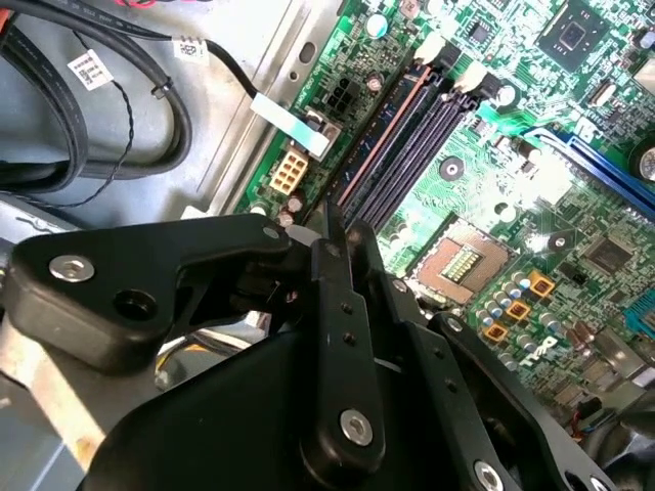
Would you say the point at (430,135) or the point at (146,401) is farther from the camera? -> The point at (430,135).
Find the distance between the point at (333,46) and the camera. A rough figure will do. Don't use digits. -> Seven inches.
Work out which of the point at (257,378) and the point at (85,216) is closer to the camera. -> The point at (257,378).
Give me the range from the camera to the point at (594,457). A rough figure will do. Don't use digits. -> Eight inches.
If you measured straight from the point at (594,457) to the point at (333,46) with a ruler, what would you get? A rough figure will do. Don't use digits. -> Nine inches.
